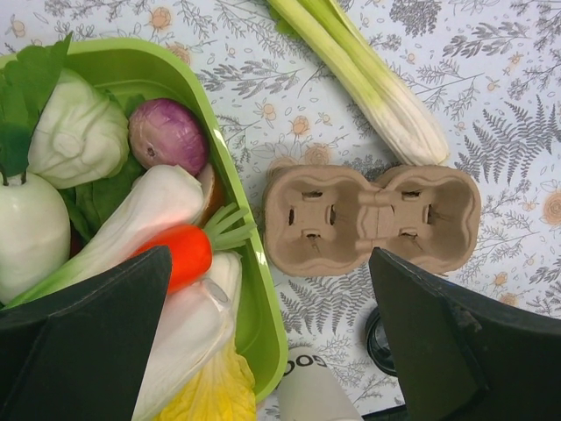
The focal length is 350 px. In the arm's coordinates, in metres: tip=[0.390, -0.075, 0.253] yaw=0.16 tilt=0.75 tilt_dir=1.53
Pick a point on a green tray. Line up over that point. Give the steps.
Green tray: pixel (125, 66)
Where the gripper would land: (240, 211)
Error right in the picture: about -0.095 m
Error up in the picture: about 0.123 m
Picture right, in the arm's axes = (cos(yaw), sin(yaw)) = (cos(0.16), sin(0.16)) = (0.987, 0.159)
Picture up, in the arm's axes = (-sin(yaw), cos(yaw)) = (-0.159, 0.987)
Move = error right * picture right + error up * picture up = -0.095 * (0.987, 0.159) + 0.123 * (-0.159, 0.987) = (-0.113, 0.106) m
Goal = tip + move = (0.390, -0.075) + (-0.113, 0.106) = (0.277, 0.031) m
Length of the move = sqrt((-0.113)^2 + 0.106^2) = 0.155 m
Already lined up (within 0.02 m)? 0.155 >= 0.02, so no
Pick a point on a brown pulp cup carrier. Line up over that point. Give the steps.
Brown pulp cup carrier: pixel (328, 217)
Where the gripper would land: (240, 211)
Error right in the picture: about 0.096 m
Error up in the picture: about -0.015 m
Picture right, in the arm's axes = (cos(yaw), sin(yaw)) = (cos(0.16), sin(0.16)) = (0.987, 0.159)
Picture up, in the arm's axes = (-sin(yaw), cos(yaw)) = (-0.159, 0.987)
Move = error right * picture right + error up * picture up = 0.096 * (0.987, 0.159) + (-0.015) * (-0.159, 0.987) = (0.097, 0.000) m
Goal = tip + move = (0.390, -0.075) + (0.097, 0.000) = (0.487, -0.075) m
Length of the move = sqrt(0.097^2 + 0.000^2) = 0.097 m
Already lined up (within 0.02 m)? 0.097 >= 0.02, so no
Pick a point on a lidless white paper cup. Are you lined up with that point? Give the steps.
Lidless white paper cup: pixel (310, 392)
Where the gripper would land: (240, 211)
Error right in the picture: about 0.071 m
Error up in the picture: about -0.190 m
Picture right, in the arm's axes = (cos(yaw), sin(yaw)) = (cos(0.16), sin(0.16)) = (0.987, 0.159)
Picture up, in the arm's axes = (-sin(yaw), cos(yaw)) = (-0.159, 0.987)
Move = error right * picture right + error up * picture up = 0.071 * (0.987, 0.159) + (-0.190) * (-0.159, 0.987) = (0.100, -0.176) m
Goal = tip + move = (0.390, -0.075) + (0.100, -0.176) = (0.490, -0.251) m
Length of the move = sqrt(0.100^2 + (-0.176)^2) = 0.202 m
Lined up (within 0.02 m)? 0.202 >= 0.02, so no
